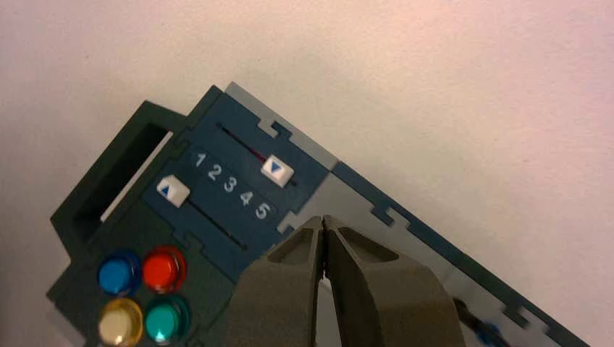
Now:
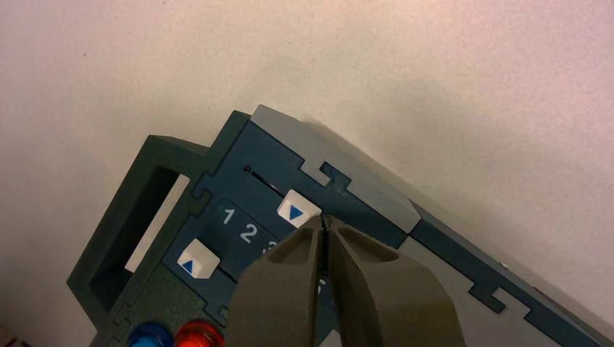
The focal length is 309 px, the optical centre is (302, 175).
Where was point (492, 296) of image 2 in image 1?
[385, 213]
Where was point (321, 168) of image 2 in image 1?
[272, 125]
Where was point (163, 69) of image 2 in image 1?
[155, 72]
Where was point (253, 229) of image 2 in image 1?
[218, 169]
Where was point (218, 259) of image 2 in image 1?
[188, 191]
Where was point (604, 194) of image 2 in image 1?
[477, 176]
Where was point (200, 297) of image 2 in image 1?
[169, 225]
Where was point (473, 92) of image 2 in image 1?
[389, 101]
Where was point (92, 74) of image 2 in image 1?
[90, 72]
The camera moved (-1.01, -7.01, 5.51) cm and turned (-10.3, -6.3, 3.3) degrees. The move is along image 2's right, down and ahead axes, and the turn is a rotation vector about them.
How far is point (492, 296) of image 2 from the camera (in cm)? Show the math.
Same point in image 1: (385, 213)
Lens distortion: small
With the camera's turn undone = (385, 213) rotated by (10.3, 6.3, -3.3) degrees = (423, 152)
Parallax in y = 152 - 296 = -144 px
Pixels from centre = 152 - 175 = -23 px
Depth = (focal length * move down - pixels from centre * move ahead) / parallax = (309 * (-7.01) - (-23) * 5.51) / (-144) = (-2166.09 - (-126.73)) / (-144) = -2039.36 / (-144) = 14.2 cm
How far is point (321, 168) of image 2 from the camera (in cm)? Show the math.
Same point in image 1: (272, 125)
Lens distortion: small
With the camera's turn undone = (272, 125) rotated by (10.3, 6.3, -3.3) degrees = (301, 67)
Parallax in y = 67 - 168 = -101 px
Pixels from centre = 67 - 175 = -108 px
Depth = (focal length * move down - pixels from centre * move ahead) / parallax = (309 * (-7.01) - (-108) * 5.51) / (-101) = (-2166.09 - (-595.08)) / (-101) = -1571.01 / (-101) = 15.6 cm
